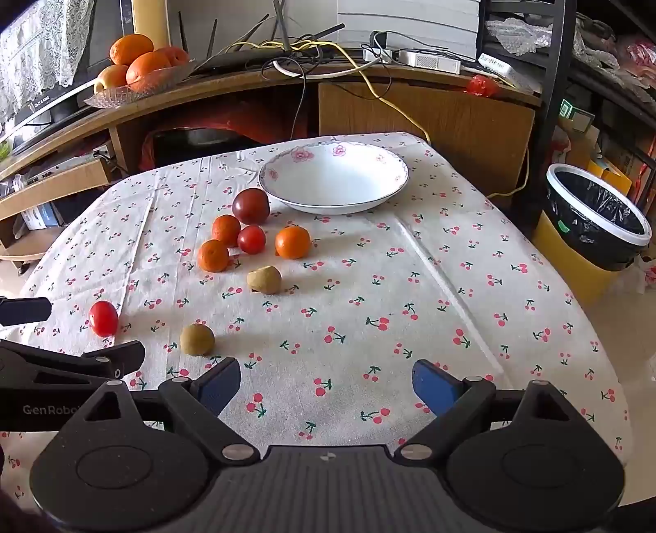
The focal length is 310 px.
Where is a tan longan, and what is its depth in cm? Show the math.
Position in the image: (264, 280)
Endpoints: (264, 266), (264, 294)
Apparent span = 294 - 266 = 28 px
Real span ≈ 2.3 cm
Depth = focal length * real span / apparent span = 310 * 2.3 / 28 = 25.5 cm
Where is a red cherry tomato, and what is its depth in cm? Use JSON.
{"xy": [103, 319], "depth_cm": 21.0}
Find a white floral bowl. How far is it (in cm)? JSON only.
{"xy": [334, 176], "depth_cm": 38.9}
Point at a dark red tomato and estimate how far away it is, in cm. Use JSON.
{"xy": [251, 206], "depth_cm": 31.0}
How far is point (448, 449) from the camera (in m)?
0.058
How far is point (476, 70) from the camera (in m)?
0.479
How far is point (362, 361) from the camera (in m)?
0.213
